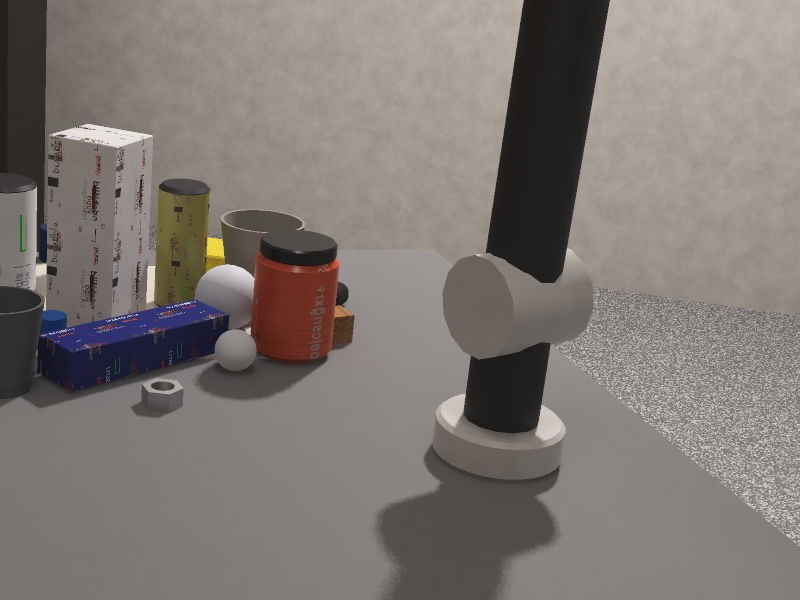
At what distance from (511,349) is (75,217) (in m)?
0.454

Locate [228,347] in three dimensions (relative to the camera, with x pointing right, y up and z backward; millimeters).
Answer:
(-161, -45, -1176)

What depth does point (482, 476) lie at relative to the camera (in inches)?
40.77

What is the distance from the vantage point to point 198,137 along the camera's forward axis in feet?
14.247

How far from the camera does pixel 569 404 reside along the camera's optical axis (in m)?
1.207

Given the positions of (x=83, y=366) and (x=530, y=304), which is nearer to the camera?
(x=530, y=304)

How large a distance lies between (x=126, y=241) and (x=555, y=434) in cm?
45.7

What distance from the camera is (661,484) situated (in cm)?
106.3

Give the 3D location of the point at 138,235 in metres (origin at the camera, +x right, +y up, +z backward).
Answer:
(-0.257, 0.063, -1.230)

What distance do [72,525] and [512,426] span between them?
36.3 centimetres

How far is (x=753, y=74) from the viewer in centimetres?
403.2

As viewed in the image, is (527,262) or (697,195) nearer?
(527,262)

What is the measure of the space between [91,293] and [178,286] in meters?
0.122

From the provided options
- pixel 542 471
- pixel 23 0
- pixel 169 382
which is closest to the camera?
pixel 542 471

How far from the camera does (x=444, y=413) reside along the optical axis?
42.10 inches

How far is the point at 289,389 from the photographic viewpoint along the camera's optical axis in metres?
1.171

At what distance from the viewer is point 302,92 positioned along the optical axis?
424.5 centimetres

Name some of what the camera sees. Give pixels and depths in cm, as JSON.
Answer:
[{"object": "jar", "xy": [294, 295], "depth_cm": 119.6}, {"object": "ball", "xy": [235, 350], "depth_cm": 117.6}]
